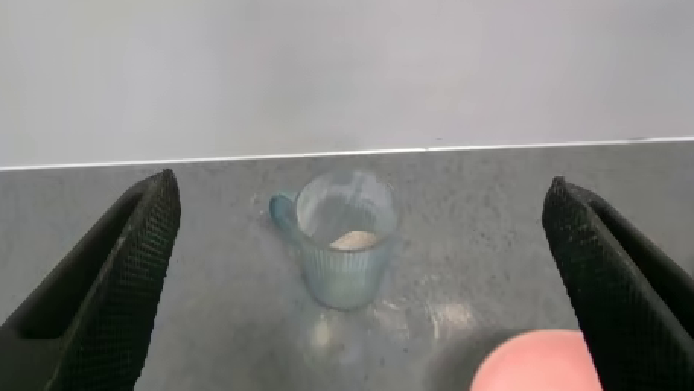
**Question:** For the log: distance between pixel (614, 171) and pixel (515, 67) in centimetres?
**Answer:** Roughly 17.4 cm.

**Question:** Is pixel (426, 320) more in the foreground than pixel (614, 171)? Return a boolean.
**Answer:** True

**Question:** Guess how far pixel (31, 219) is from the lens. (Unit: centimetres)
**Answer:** Roughly 50.0 cm.

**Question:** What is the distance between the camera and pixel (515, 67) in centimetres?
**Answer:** Roughly 50.1 cm.

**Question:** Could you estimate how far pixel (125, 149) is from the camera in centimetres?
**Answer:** Roughly 54.1 cm.

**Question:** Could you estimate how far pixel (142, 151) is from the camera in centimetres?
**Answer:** Roughly 54.5 cm.

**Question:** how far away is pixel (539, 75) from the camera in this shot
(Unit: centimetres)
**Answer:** Roughly 51.0 cm.

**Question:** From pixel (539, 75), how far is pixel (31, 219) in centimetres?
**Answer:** Roughly 54.9 cm.

